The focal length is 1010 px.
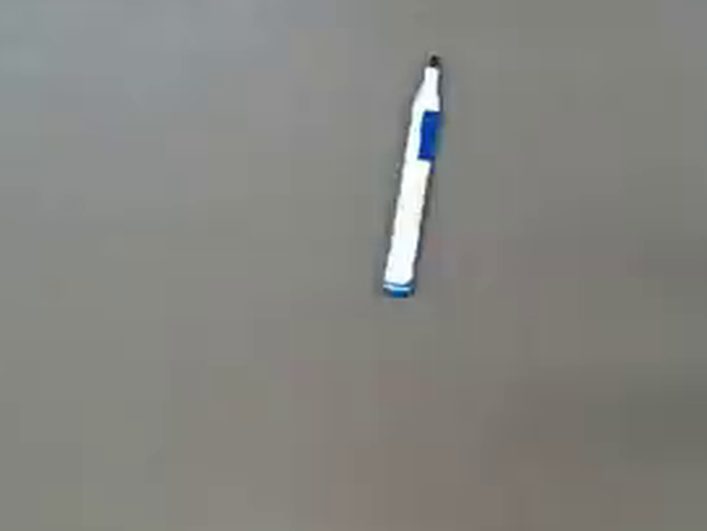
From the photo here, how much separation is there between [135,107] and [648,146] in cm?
29.3

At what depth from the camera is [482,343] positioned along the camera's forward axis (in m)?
0.584

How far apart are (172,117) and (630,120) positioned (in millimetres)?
260

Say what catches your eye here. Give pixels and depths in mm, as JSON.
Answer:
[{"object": "marker", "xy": [413, 182], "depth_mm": 568}]

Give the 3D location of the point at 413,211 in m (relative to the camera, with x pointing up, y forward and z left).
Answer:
(0.031, 0.570, -0.034)

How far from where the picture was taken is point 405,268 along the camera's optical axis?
573 millimetres

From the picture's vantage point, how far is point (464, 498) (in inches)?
23.47

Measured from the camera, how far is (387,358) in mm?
590

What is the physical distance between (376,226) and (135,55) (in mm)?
169

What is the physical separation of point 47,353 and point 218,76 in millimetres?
196

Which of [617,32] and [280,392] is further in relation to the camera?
[280,392]

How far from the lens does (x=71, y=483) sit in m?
0.618

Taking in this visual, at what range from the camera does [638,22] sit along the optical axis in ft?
1.814

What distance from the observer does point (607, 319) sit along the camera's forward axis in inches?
22.66

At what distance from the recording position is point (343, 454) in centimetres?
60.0

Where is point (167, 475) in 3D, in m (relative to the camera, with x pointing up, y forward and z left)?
(-0.128, 0.612, 0.113)

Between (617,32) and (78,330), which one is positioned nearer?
(617,32)
